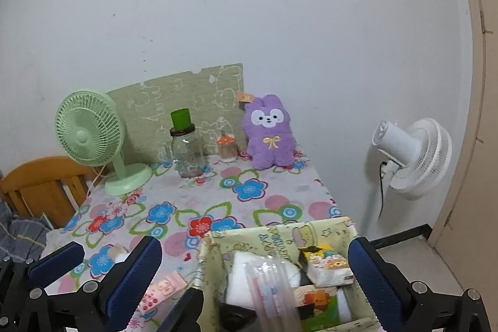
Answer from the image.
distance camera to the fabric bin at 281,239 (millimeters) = 287
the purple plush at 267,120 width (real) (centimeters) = 12.0
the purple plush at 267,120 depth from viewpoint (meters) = 0.602
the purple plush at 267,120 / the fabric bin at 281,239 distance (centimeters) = 39.1
